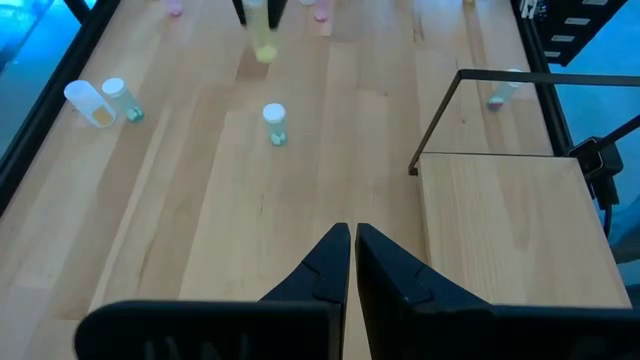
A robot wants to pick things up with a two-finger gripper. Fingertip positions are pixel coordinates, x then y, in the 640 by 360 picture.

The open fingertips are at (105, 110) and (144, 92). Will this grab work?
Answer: Yes

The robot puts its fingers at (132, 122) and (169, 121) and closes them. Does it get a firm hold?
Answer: No

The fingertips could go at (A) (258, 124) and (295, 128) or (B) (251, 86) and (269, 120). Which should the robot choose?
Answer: A

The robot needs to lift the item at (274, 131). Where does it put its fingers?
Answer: [[258, 130], [294, 124]]

